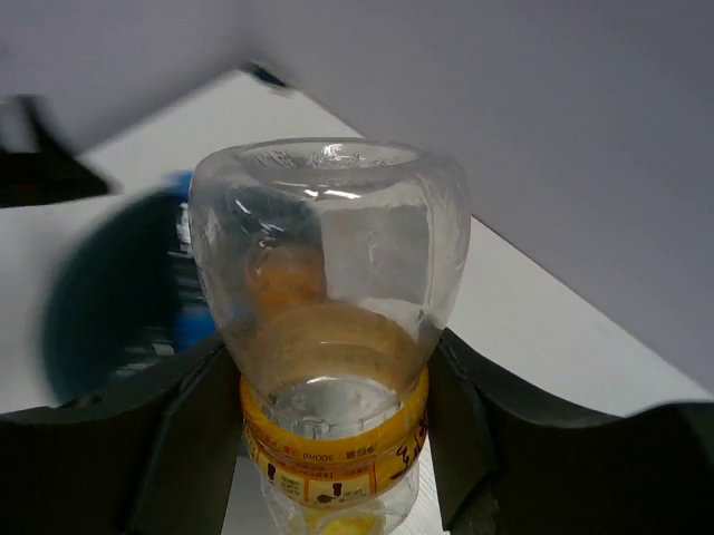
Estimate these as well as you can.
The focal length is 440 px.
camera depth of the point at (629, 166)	44.3 cm
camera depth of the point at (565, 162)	49.5 cm
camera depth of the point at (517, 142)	52.6 cm
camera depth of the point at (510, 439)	6.2 cm
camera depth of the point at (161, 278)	42.8 cm
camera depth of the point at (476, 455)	7.9 cm
